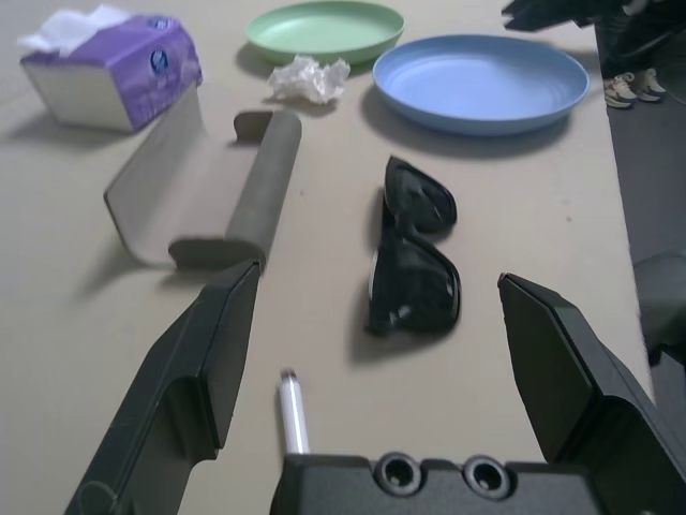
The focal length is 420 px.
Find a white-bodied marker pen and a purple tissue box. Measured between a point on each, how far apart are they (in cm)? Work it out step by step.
White-bodied marker pen: pixel (289, 388), depth ≈ 20.3 cm
Purple tissue box: pixel (130, 72), depth ≈ 36.5 cm
Gap in the image plane ≈ 27.5 cm
Depth gap = 36.5 - 20.3 = 16.2 cm
Straight-line distance = √(gap in the image plane² + depth gap²) = √(27.5² + 16.2²) = 31.9 cm
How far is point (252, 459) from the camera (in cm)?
18.4
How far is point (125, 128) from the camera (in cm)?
38.4
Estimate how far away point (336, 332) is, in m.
0.23
